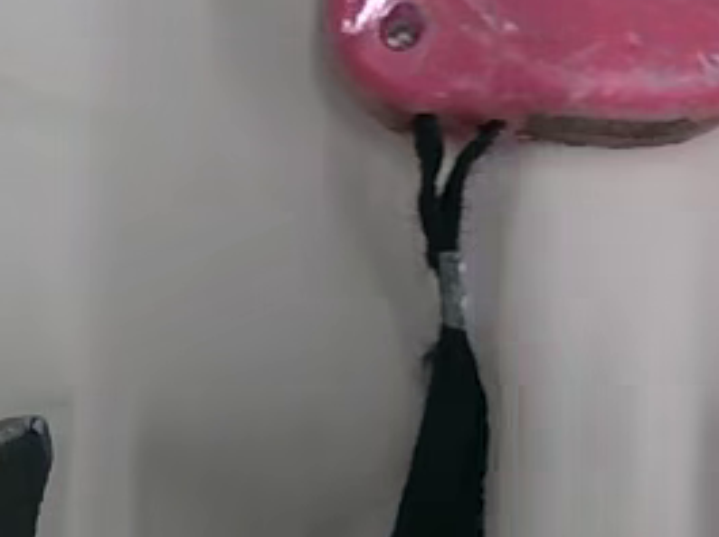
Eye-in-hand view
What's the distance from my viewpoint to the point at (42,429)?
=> 9.7 cm
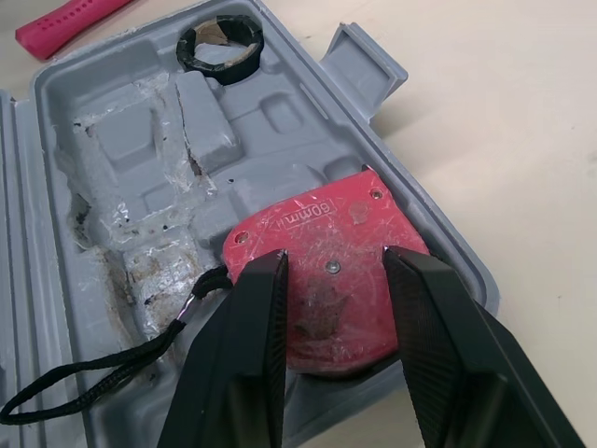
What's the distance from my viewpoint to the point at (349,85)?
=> 14.1 cm
